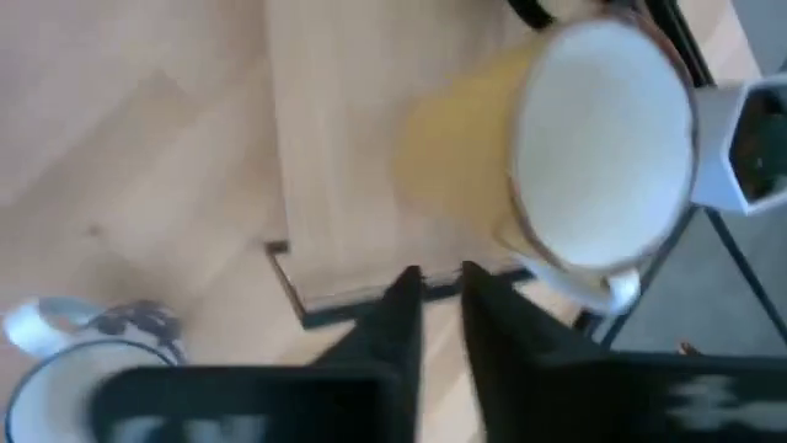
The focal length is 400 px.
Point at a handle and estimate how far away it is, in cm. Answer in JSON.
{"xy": [33, 334], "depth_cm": 22.0}
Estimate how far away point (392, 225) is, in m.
0.245
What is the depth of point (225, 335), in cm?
35.0
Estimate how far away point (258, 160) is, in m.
0.344
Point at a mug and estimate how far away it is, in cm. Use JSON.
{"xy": [89, 340], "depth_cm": 22.5}
